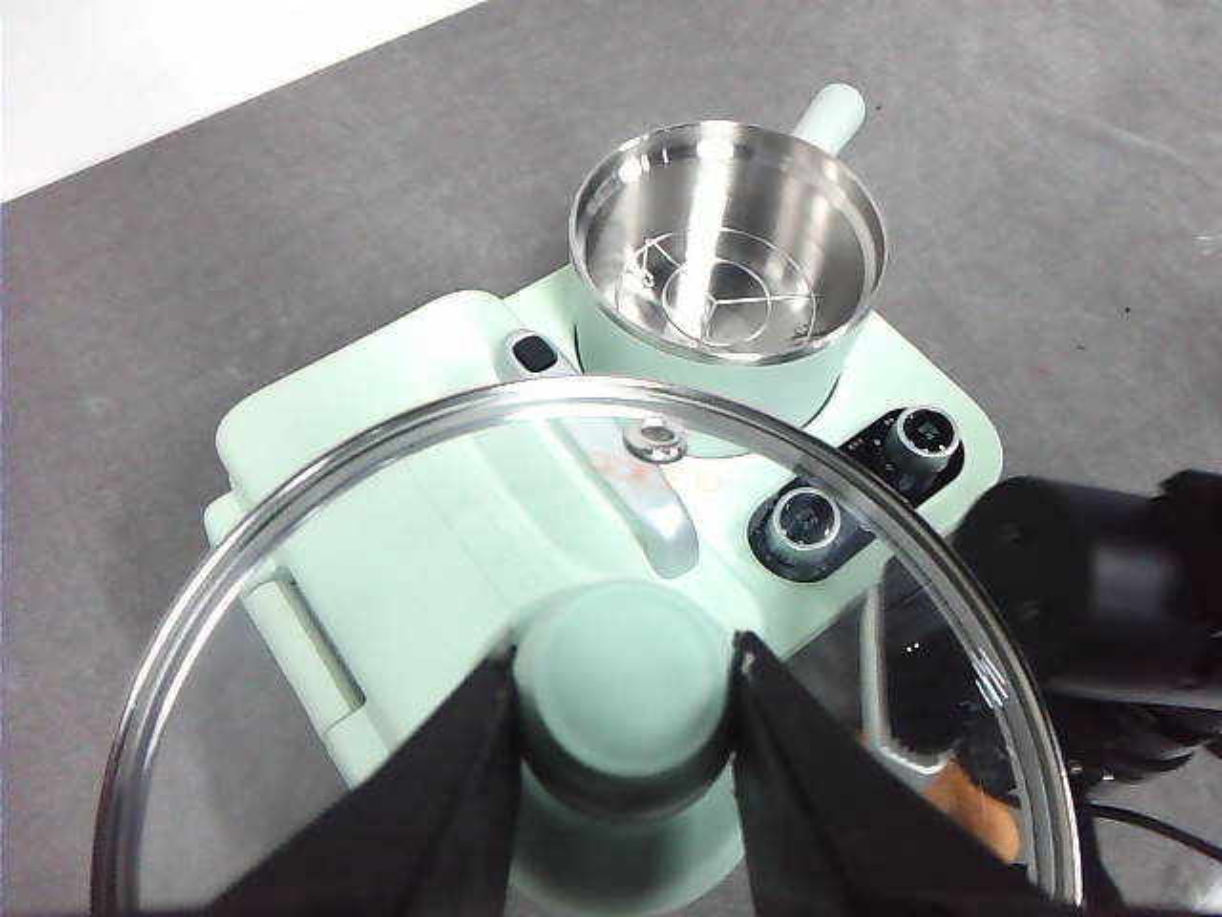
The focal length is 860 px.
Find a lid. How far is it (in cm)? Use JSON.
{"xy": [382, 572], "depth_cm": 39.1}
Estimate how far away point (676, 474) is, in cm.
45.8
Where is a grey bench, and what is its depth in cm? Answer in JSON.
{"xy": [230, 268], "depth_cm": 58.1}
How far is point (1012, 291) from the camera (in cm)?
59.8
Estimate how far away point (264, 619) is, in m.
0.397
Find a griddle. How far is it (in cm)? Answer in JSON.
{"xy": [411, 499], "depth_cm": 40.9}
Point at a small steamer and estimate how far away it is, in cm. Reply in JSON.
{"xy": [726, 260], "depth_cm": 48.4}
